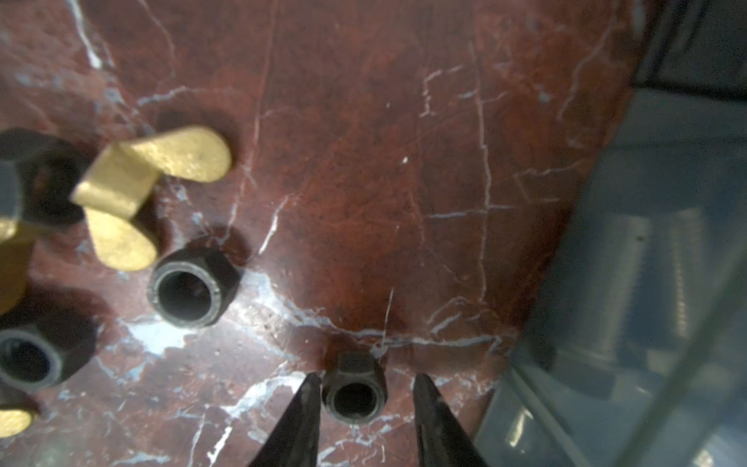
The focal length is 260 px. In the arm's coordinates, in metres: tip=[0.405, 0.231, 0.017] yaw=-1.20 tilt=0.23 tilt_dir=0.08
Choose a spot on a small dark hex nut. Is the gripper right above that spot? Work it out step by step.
Small dark hex nut: at (355, 394)
Going straight down, the gripper lands at: (368, 384)
Error right in the image ~ -0.004 m
Error up in the image ~ -0.003 m
Image right, in the arm's axes = (cos(yaw), sin(yaw)) = (cos(-1.20), sin(-1.20)) = (0.362, -0.932)
Image up, in the arm's axes = (-sin(yaw), cos(yaw)) = (0.932, 0.362)
Move = error right * image right + error up * image up = -0.004 * (0.362, -0.932) + (-0.003) * (0.932, 0.362) = (-0.004, 0.003) m
Goal = tip + move = (0.405, 0.231) + (-0.004, 0.003) = (0.401, 0.234) m
Distance to move = sqrt((-0.004)**2 + 0.003**2) = 0.005 m
Lined up (within 0.02 m)? 0.005 < 0.02, so yes
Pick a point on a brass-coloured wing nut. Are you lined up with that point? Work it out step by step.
Brass-coloured wing nut: at (149, 178)
Going straight down, the gripper lands at: (368, 384)
Error right in the image ~ -0.057 m
Error up in the image ~ 0.069 m
Image right, in the arm's axes = (cos(yaw), sin(yaw)) = (cos(-1.20), sin(-1.20)) = (0.362, -0.932)
Image up, in the arm's axes = (-sin(yaw), cos(yaw)) = (0.932, 0.362)
Move = error right * image right + error up * image up = -0.057 * (0.362, -0.932) + 0.069 * (0.932, 0.362) = (0.044, 0.078) m
Goal = tip + move = (0.405, 0.231) + (0.044, 0.078) = (0.449, 0.309) m
Distance to move = sqrt(0.044**2 + 0.078**2) = 0.090 m
Lined up (within 0.02 m)? 0.090 >= 0.02, so no
